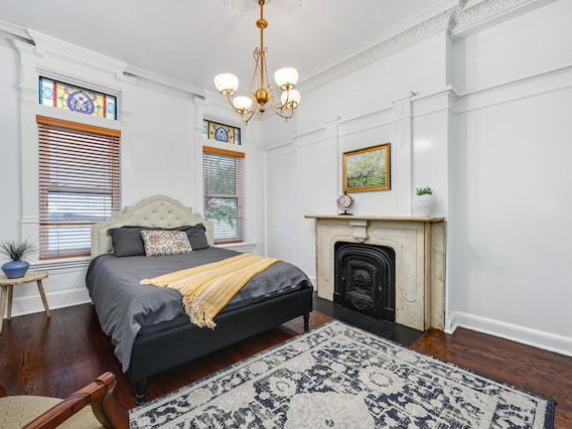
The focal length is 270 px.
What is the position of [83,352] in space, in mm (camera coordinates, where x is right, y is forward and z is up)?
(-1693, 2281, -1158)

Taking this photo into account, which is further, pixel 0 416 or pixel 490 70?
pixel 490 70

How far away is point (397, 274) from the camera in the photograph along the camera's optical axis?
117 inches

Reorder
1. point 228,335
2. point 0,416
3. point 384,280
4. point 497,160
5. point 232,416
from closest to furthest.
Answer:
point 0,416 → point 232,416 → point 228,335 → point 497,160 → point 384,280

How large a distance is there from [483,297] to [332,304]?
162 cm

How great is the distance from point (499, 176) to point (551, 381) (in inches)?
66.4

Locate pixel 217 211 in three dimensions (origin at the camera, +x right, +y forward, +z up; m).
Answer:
(-1.22, 4.83, 0.04)

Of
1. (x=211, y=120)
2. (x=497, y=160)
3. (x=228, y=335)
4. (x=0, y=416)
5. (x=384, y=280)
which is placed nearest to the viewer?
(x=0, y=416)

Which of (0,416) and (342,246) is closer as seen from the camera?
(0,416)

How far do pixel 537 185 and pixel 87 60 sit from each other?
5.12 metres

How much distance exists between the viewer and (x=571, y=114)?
2243 mm

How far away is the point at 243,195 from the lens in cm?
513

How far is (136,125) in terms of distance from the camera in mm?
3868

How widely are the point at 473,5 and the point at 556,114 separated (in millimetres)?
1268

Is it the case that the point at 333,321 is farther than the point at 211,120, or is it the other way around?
the point at 211,120

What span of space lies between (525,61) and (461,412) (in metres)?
2.93

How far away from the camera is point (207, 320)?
1932mm

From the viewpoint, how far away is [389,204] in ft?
10.5

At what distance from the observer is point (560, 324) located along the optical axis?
2303 millimetres

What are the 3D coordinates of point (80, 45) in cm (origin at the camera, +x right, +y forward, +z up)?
(-250, 333, 205)

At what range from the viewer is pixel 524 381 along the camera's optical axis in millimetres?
1898

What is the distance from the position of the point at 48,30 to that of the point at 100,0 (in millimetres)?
1013

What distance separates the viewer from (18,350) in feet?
7.51
